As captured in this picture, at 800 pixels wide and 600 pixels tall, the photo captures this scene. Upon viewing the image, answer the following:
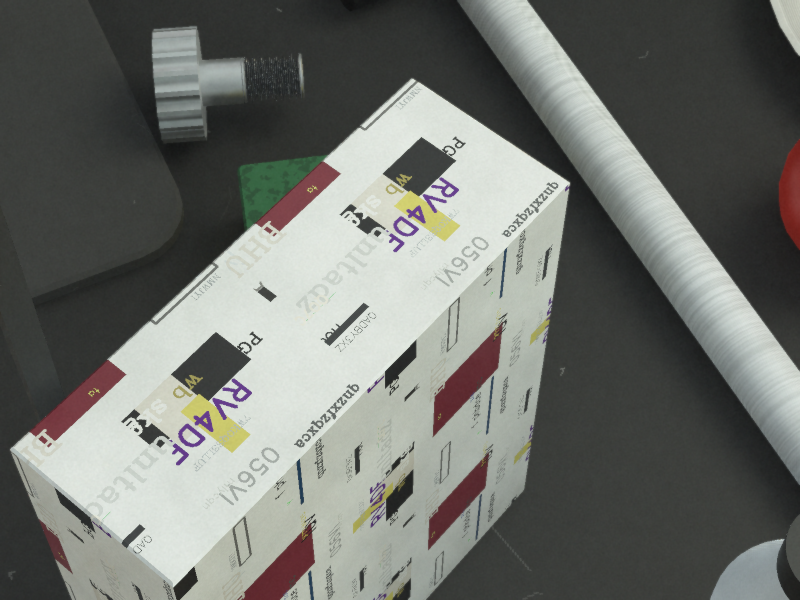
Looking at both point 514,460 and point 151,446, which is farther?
point 514,460

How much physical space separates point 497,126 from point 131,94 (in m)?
0.16

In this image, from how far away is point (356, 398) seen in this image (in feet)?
1.48

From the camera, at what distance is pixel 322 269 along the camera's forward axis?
47.3cm

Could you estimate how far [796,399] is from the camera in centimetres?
65.3

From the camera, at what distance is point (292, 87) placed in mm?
731

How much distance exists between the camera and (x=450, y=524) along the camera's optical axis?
602 mm

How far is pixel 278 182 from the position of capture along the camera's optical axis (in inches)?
27.19

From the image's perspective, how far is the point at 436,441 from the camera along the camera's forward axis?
53.1 centimetres

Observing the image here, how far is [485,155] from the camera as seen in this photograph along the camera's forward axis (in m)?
0.49

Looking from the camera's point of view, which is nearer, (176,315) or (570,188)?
(176,315)

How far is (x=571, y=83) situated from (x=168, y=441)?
1.118ft

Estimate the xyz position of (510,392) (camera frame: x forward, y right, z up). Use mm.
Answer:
(566, 36, -30)

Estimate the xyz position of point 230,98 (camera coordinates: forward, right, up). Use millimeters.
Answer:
(728, -71, 85)

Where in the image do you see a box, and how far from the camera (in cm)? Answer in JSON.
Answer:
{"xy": [321, 384], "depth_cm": 45.4}

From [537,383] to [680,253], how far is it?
12.9cm

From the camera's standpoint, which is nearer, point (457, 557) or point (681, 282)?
point (457, 557)

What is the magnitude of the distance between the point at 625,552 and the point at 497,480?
0.06m
